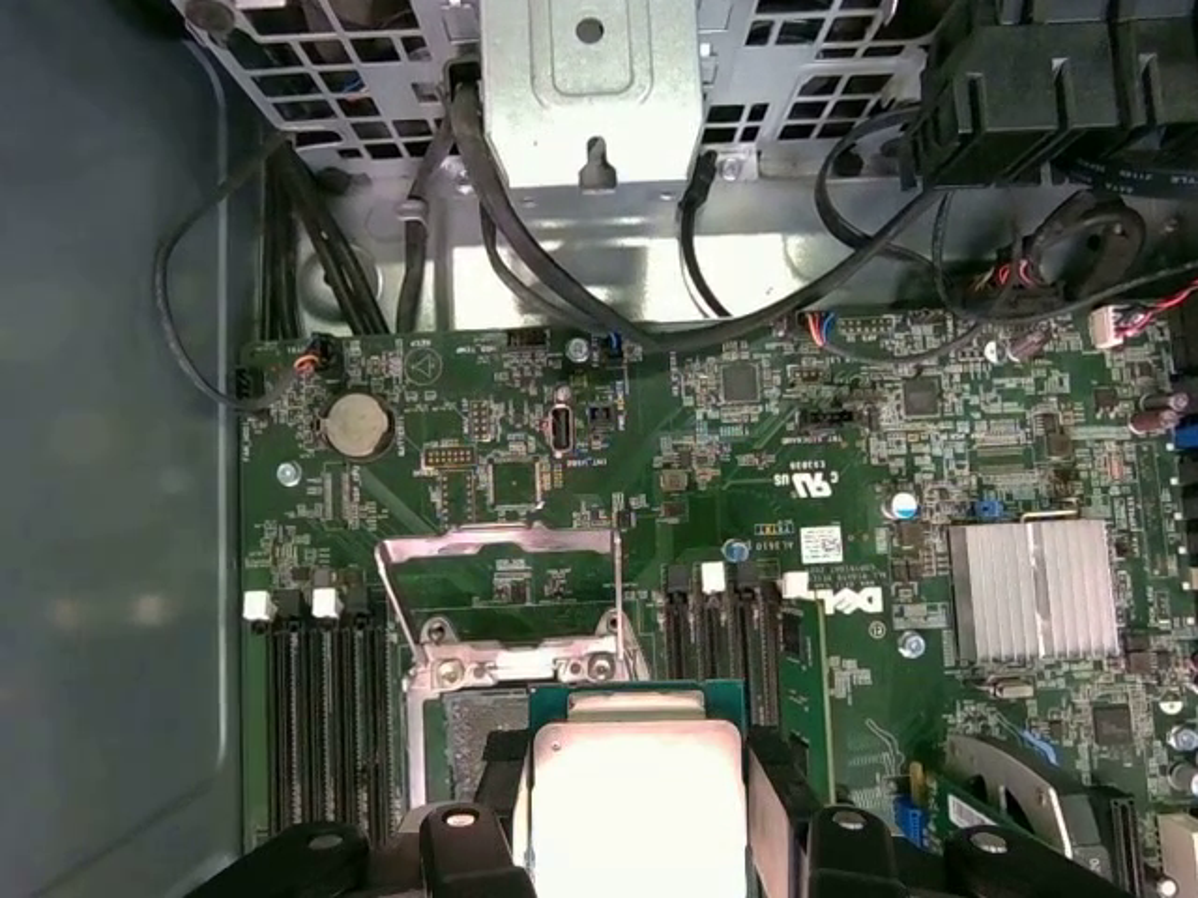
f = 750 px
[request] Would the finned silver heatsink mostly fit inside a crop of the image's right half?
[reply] Yes.
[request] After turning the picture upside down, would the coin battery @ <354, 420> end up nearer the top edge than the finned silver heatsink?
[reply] No.
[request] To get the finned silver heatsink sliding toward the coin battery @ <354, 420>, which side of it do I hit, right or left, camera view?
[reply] Right.
